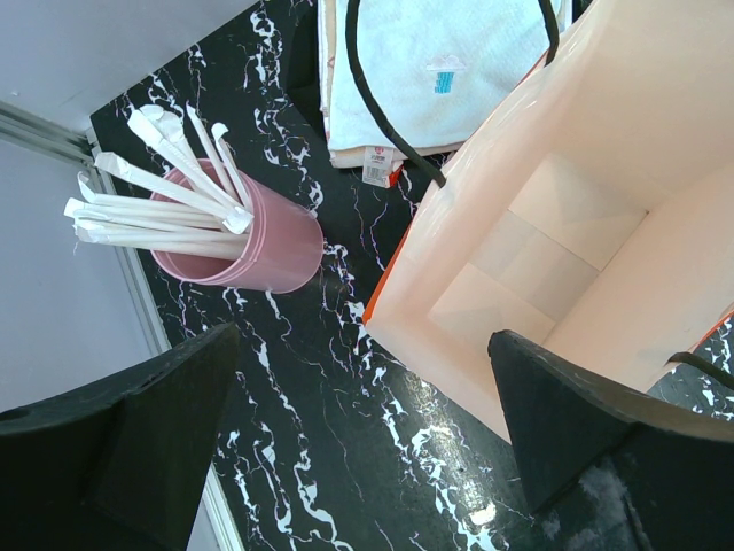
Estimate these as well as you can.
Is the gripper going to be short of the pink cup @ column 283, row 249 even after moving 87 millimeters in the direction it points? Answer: yes
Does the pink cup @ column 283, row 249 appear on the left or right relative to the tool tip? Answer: left
